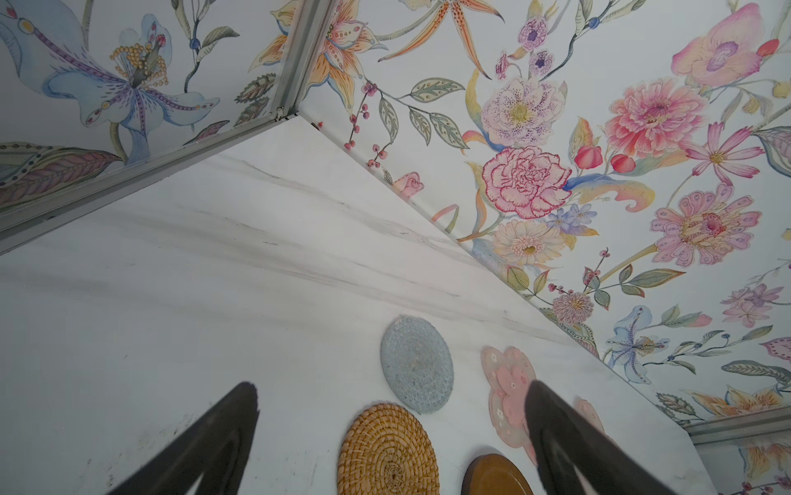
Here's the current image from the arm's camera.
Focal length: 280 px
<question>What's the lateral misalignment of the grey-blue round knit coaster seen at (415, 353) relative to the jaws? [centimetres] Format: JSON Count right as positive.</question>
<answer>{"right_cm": 3.3}</answer>
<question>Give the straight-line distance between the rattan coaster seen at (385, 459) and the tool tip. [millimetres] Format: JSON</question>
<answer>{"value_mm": 213}</answer>
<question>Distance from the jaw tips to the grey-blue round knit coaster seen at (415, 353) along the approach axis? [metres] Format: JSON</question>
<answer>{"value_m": 0.189}</answer>
